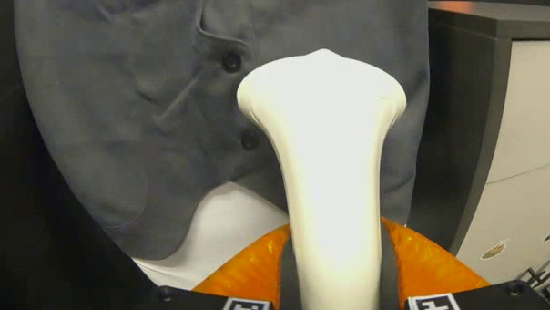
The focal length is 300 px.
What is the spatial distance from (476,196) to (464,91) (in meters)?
0.113

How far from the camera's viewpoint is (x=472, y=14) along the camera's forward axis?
158 mm

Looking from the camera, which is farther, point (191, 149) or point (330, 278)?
point (191, 149)

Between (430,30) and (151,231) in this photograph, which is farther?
(151,231)

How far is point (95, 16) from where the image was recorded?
20.9 cm

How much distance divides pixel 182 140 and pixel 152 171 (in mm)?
51

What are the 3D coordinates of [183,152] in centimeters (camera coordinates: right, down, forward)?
(-8.4, 0.0, 26.4)

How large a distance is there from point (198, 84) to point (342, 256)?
7.40 inches

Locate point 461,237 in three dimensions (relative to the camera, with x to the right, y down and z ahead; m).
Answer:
(0.189, 0.112, 0.265)

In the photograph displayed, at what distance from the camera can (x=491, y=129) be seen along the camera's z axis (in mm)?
181

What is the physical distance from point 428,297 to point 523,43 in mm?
197

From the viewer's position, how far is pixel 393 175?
0.260m

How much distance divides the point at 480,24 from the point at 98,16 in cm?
31.7

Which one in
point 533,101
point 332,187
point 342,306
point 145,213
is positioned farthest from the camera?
point 145,213

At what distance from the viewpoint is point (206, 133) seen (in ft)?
0.835

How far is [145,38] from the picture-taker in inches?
8.68

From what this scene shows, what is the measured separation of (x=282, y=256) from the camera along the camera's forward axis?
0.377 feet

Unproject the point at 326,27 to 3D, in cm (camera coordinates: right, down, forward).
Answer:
(3.8, -11.5, 21.4)

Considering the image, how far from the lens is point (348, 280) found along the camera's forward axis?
102 mm

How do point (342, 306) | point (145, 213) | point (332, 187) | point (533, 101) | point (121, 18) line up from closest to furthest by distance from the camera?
point (342, 306) → point (332, 187) → point (533, 101) → point (121, 18) → point (145, 213)

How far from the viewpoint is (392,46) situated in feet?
0.683

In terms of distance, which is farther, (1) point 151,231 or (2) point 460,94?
(1) point 151,231

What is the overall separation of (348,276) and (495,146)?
180 millimetres
